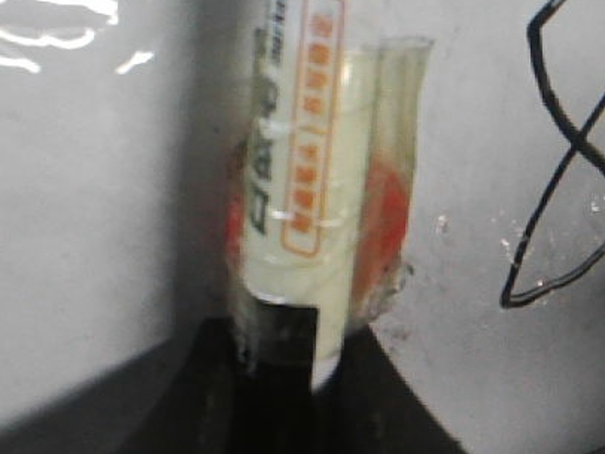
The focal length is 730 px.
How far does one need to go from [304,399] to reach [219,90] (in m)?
0.047

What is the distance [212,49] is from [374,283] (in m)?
0.044

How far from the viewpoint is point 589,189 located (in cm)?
17.7

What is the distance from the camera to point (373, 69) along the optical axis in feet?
0.311

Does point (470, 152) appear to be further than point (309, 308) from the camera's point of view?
Yes

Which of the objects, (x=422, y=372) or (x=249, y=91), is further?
(x=422, y=372)

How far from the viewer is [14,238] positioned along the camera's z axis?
0.103m

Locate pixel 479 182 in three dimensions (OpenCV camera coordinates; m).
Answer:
(0.037, -0.009, 0.153)

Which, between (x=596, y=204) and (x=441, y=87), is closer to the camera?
(x=441, y=87)

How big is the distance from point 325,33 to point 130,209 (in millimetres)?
41

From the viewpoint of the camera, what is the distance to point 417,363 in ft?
0.544

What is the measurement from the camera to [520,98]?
0.150m

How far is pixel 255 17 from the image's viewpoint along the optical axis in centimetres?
10.9

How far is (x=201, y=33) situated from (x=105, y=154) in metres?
0.023

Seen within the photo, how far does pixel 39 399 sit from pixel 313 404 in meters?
0.044

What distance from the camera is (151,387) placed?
126mm

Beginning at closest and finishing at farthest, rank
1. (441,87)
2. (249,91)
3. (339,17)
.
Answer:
(339,17) → (249,91) → (441,87)

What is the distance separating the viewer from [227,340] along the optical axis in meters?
0.105

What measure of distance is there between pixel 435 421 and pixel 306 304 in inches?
0.91

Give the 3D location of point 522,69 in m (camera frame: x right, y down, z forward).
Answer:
(0.044, -0.032, 0.147)

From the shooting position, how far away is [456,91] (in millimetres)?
140

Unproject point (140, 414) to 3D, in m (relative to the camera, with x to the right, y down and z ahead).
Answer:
(-0.027, 0.031, 0.127)

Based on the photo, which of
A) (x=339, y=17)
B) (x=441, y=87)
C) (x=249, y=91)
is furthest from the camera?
(x=441, y=87)
